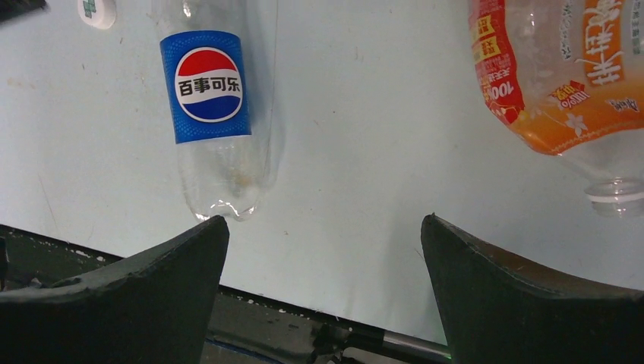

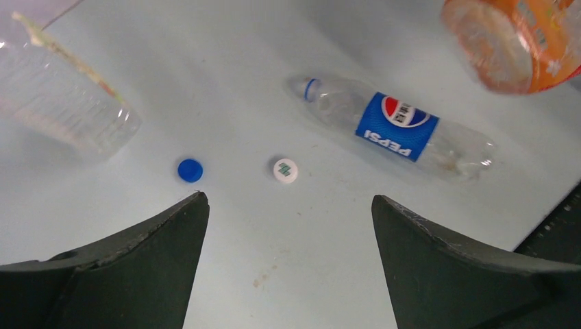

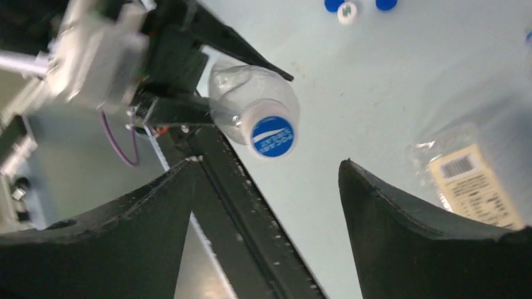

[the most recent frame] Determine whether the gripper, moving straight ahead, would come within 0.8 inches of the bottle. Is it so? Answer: yep
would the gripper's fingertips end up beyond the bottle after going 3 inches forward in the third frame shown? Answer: yep
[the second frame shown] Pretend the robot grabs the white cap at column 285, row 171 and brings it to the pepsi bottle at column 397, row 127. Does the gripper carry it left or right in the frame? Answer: right
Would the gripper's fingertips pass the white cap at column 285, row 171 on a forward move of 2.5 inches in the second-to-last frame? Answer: nope
